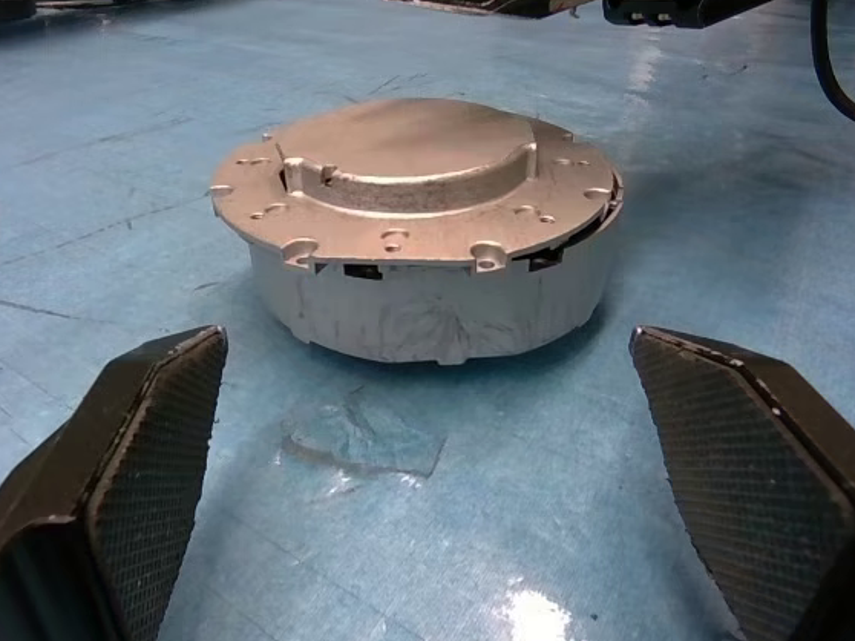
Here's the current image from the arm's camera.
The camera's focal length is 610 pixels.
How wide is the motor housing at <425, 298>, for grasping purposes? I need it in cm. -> roughly 8.1 centimeters
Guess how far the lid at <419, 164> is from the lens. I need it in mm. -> roughly 133 millimeters
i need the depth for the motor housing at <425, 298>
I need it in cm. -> roughly 11.9 centimeters
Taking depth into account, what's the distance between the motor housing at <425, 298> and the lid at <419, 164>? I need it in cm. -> roughly 3.2 centimeters
